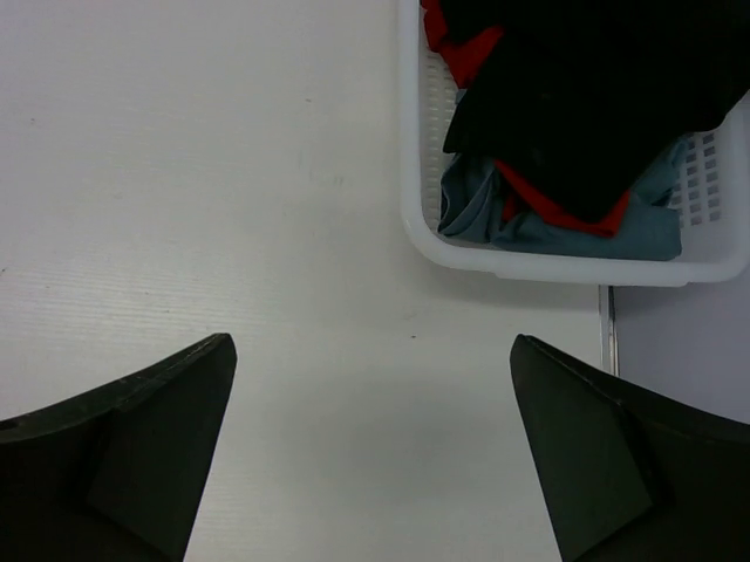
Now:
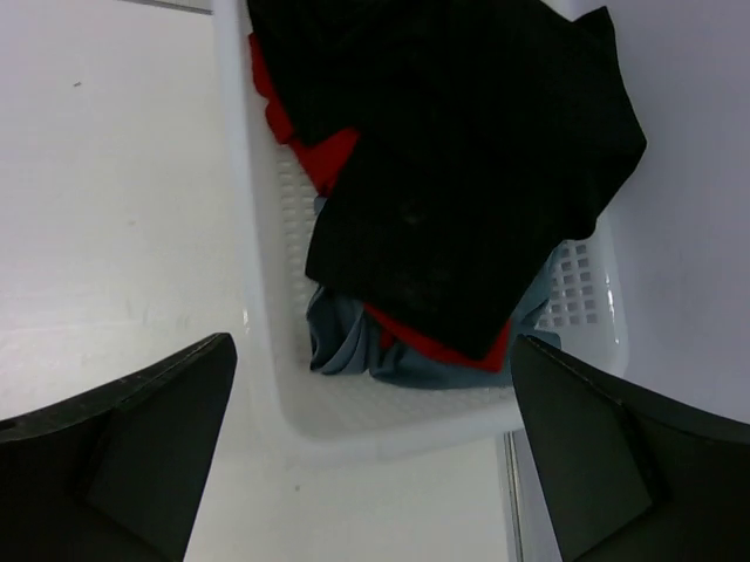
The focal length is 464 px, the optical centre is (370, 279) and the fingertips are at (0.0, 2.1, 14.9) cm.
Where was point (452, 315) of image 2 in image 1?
[574, 180]
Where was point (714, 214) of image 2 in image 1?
out of view
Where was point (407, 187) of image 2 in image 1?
[542, 73]
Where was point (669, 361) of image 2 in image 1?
out of view
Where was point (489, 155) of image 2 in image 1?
[624, 44]
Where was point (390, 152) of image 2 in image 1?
[530, 45]
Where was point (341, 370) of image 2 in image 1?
[465, 232]
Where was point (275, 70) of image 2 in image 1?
out of view
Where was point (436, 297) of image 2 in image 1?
[560, 164]
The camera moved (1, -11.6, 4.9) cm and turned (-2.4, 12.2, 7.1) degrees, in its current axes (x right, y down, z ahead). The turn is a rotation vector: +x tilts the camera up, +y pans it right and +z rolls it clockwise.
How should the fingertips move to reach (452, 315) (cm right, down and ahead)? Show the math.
In image 1: (574, 180)
Lens distortion: small
With the camera's turn undone = (574, 180) rotated by (2.4, -12.2, -7.1) degrees = (453, 149)
Disparity in y = 149 - 315 = -166 px
Pixels from centre = 149 - 279 = -130 px
Depth = (focal length * move down - pixels from centre * move ahead) / disparity = (464 * (-11.6) - (-130) * 4.9) / (-166) = (-5382.4 - (-637)) / (-166) = -4745.4 / (-166) = 28.6 cm
Right of the camera = (x - centre x) * depth / focal length = (452 - 370) * 28.6 / 464 = 5.1 cm
Down from the camera = (y - centre y) * depth / focal length = (315 - 279) * 28.6 / 464 = 2.2 cm
Offset = (right, down, depth) - fingertips = (5.1, 2.2, 28.6) - (0.0, 2.1, 14.9) = (5.1, 0.1, 13.7) cm
If I closed now, would that point be between the fingertips? no
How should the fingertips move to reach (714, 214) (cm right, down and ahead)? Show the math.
In image 1: out of view, so can't triangulate
Depth ~ 28.3 cm
Right of the camera ~ 21.3 cm
Down from the camera ~ -4.0 cm
Offset = (right, down, depth) - fingertips = (21.3, -4.0, 28.3) - (0.0, 2.1, 14.9) = (21.3, -6.1, 13.4) cm
If I closed now, would that point be between the fingertips? no
